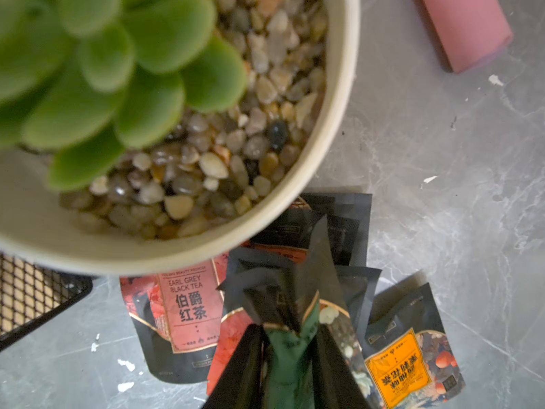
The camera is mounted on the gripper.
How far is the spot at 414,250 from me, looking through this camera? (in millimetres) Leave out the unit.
140
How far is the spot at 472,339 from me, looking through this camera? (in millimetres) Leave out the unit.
151
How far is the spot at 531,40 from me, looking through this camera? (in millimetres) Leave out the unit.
130
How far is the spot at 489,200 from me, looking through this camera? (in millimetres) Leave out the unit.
139
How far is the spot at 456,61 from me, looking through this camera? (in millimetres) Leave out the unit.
121
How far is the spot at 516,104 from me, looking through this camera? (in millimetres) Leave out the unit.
133
